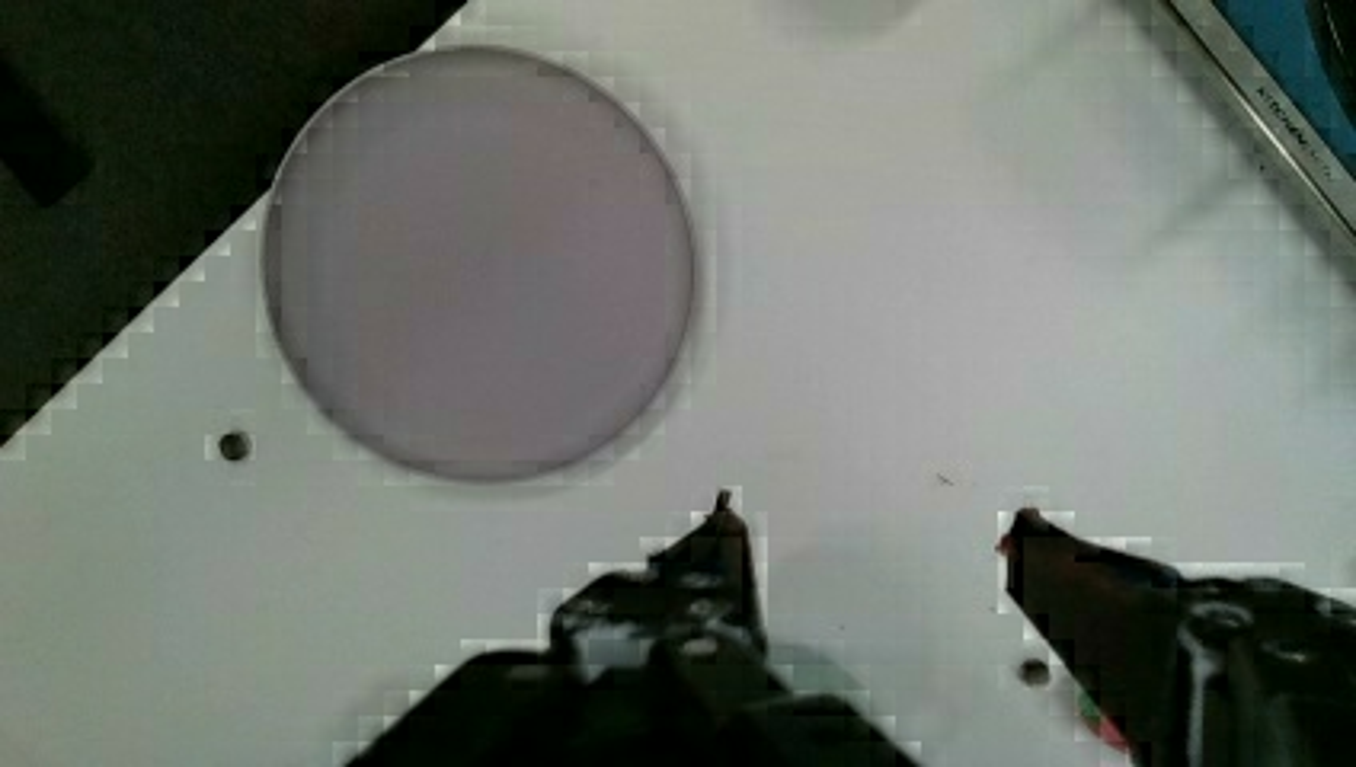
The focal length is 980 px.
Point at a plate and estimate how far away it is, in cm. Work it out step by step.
Location: (481, 266)
Edge pixels: (263, 262), (695, 262)
Size in the image = 695 - 263 = 432 px
Real size ≈ 23.6 cm
Distance from the camera = focal length * real size / size in the image = 980 * 23.6 / 432 = 53.5 cm
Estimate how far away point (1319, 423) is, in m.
0.587
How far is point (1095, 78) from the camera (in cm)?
58.3
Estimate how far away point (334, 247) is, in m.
0.530
